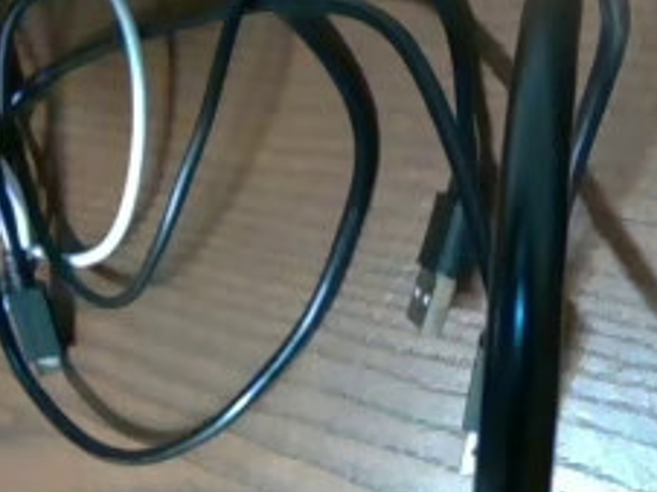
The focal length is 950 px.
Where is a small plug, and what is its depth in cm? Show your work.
Pixel: (443, 257)
Endpoints: (425, 334), (458, 213)
Size in pixels = √((458 - 425)² + (334 - 213)²) = 125 px
Actual size ≈ 2.8 cm
Distance = focal length · actual size / size in pixels = 950 · 2.8 / 125 = 21.3 cm
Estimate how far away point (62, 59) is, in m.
0.242
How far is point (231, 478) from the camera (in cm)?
23.9
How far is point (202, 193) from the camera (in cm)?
23.2
